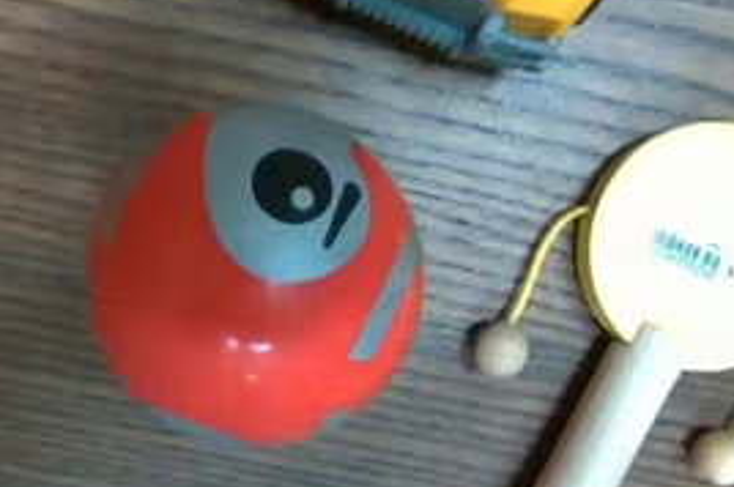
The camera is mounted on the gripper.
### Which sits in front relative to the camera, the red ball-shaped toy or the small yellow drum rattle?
That would be the red ball-shaped toy.

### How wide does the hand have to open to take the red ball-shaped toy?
It's about 0.053 metres across.

